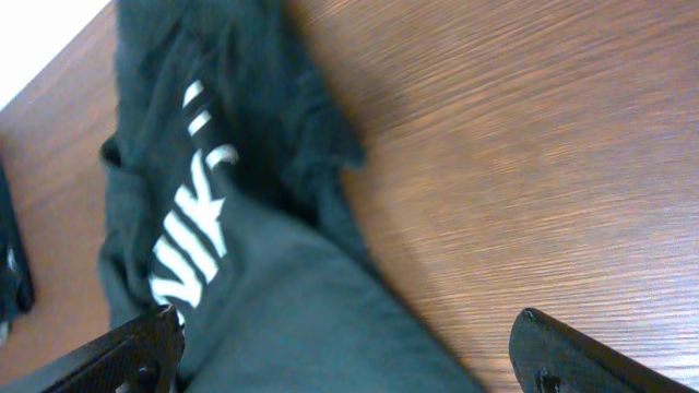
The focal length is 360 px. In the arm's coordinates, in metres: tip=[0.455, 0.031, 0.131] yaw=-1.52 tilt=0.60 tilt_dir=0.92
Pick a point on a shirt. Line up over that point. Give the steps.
Shirt: pixel (273, 306)
Where the gripper would land: (452, 242)
Error right in the image ~ -0.137 m
Error up in the image ~ -0.064 m
Image right, in the arm's axes = (cos(yaw), sin(yaw)) = (cos(-1.52), sin(-1.52)) = (0.051, -0.999)
Image up, in the arm's axes = (-sin(yaw), cos(yaw)) = (0.999, 0.051)
Move = error right * image right + error up * image up = -0.137 * (0.051, -0.999) + (-0.064) * (0.999, 0.051) = (-0.071, 0.134) m
Goal = tip + move = (0.455, 0.031) + (-0.071, 0.134) = (0.384, 0.165) m
Length of the move = sqrt((-0.071)**2 + 0.134**2) = 0.152 m
Lined up to begin with (within 0.02 m)? 0.152 >= 0.02, so no
